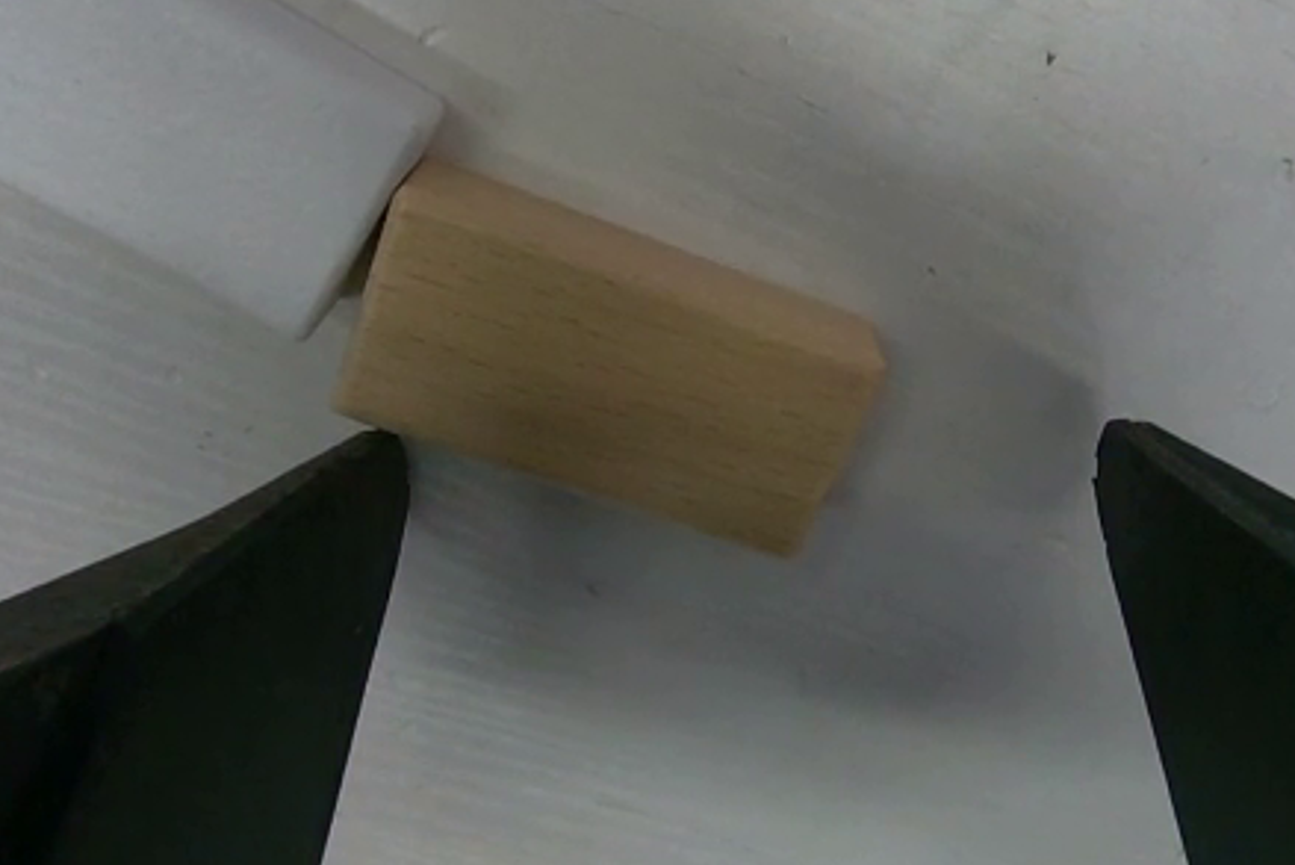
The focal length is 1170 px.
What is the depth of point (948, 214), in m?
0.142
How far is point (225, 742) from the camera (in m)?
0.099
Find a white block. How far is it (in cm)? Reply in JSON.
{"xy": [110, 92], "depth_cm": 12.0}
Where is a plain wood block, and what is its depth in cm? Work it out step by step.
Pixel: (612, 358)
Edges: (368, 277), (851, 458)
Span in the image = √((851 - 368)² + (458 - 277)²) = 516 px
True span ≈ 5.8 cm
Distance = focal length × true span / span in the image = 1170 × 5.8 / 516 = 13.2 cm
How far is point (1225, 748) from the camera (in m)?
0.108
